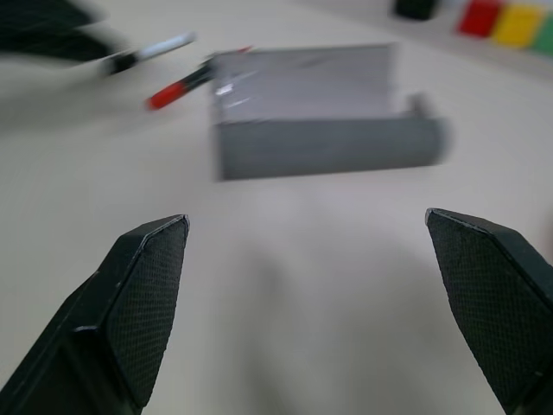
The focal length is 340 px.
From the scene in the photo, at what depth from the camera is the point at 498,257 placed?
69mm

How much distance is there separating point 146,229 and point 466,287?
0.077 meters

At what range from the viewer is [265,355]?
14.2cm

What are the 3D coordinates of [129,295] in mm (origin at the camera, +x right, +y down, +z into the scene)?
(-27, 16, 64)

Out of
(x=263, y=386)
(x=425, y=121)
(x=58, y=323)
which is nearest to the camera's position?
(x=58, y=323)

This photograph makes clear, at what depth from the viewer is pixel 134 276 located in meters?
0.065

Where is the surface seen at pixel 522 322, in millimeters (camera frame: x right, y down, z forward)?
(46, 21, 63)

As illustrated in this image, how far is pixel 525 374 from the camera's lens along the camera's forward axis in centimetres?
6.1

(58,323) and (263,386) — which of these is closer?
(58,323)

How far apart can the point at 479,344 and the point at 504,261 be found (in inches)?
0.83

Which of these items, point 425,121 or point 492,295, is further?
point 425,121

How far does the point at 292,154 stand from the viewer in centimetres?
23.1

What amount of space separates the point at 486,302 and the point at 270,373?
93 mm

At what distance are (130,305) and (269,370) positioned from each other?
0.092 meters

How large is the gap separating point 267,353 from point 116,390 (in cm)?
8.9

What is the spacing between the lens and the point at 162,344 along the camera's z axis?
7.8cm

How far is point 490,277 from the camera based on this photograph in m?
0.071

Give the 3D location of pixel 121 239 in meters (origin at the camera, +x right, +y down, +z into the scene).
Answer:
(-0.033, 0.007, 0.074)

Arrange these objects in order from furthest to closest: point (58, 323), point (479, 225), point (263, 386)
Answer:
1. point (263, 386)
2. point (479, 225)
3. point (58, 323)

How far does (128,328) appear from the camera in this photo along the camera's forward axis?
63 millimetres

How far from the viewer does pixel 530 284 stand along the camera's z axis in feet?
0.200

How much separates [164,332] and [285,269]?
3.83 inches

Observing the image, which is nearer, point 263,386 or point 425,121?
point 263,386
